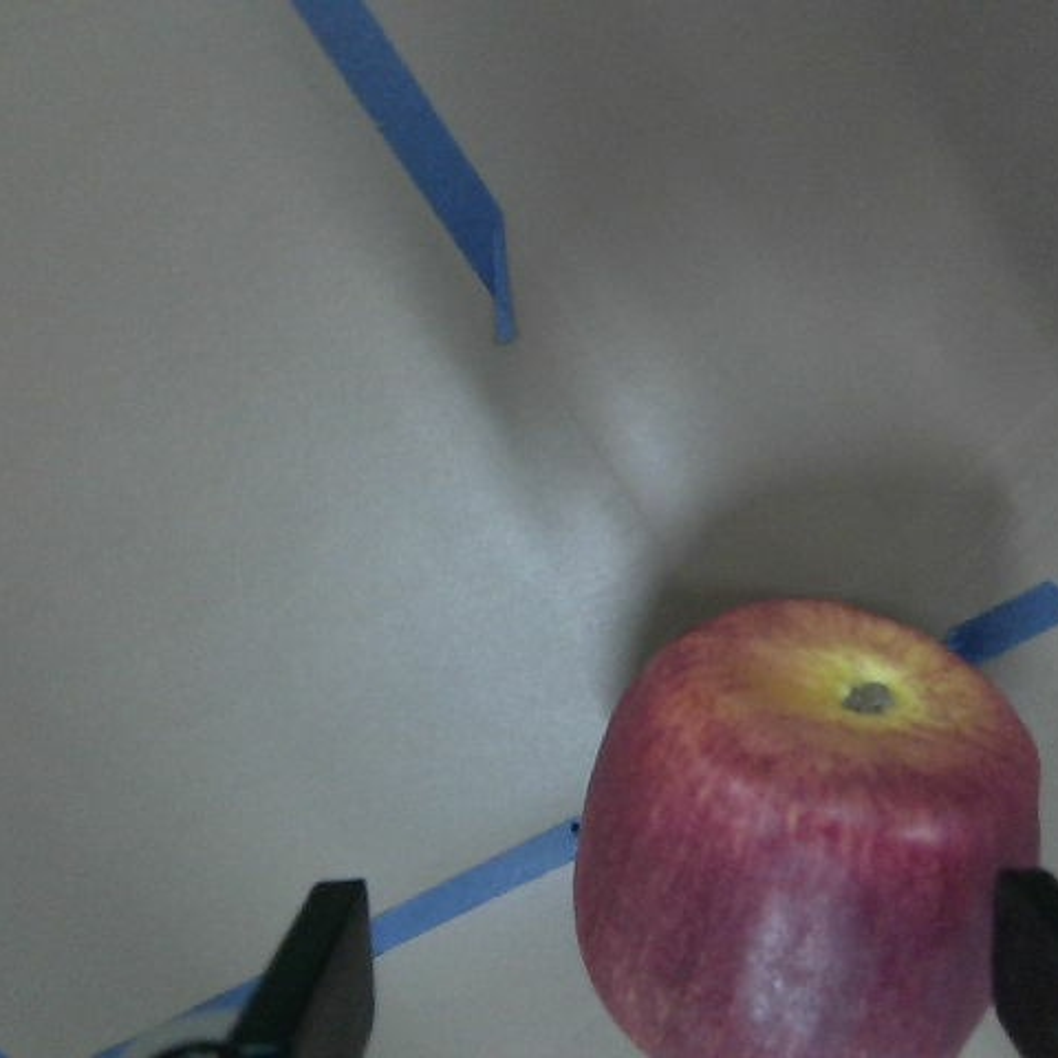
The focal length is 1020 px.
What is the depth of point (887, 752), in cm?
15.4
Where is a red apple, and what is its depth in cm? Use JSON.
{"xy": [812, 794], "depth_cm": 14.8}
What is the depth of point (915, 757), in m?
0.153
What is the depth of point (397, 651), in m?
0.211
